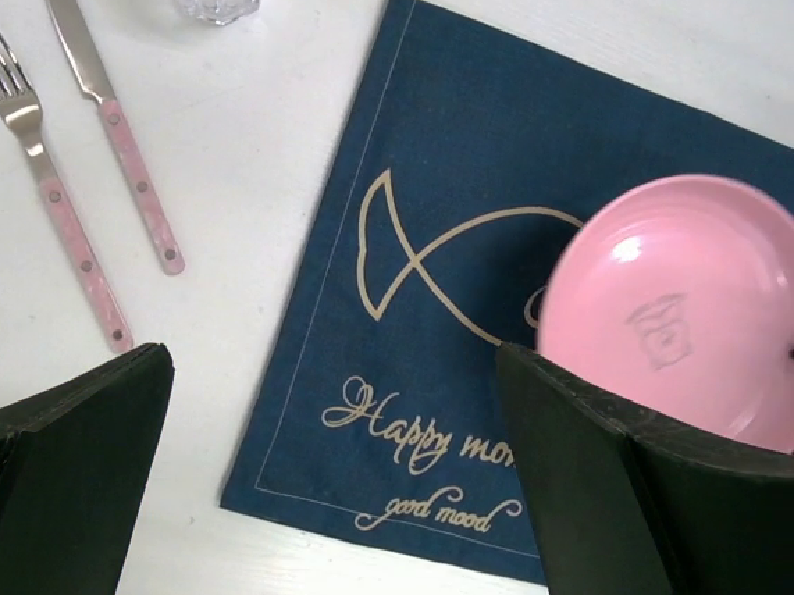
Prompt: Estimate the distance from the fingertips to the fork.
A) 0.09 meters
B) 0.16 meters
C) 0.32 meters
Response: C) 0.32 meters

Prompt: What is the lateral distance, with direction, from the gripper tips to the knife?
A) right: 0.16 meters
B) left: 0.16 meters
Response: B) left: 0.16 meters

Prompt: Relative to my fingertips, how far to the side is the plate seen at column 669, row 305?
A) right: 0.23 meters
B) left: 0.23 meters
Response: A) right: 0.23 meters

Prompt: Could you estimate how far the knife is from the camera?
A) 0.16 meters
B) 0.07 meters
C) 0.74 meters
D) 0.34 meters
Response: D) 0.34 meters

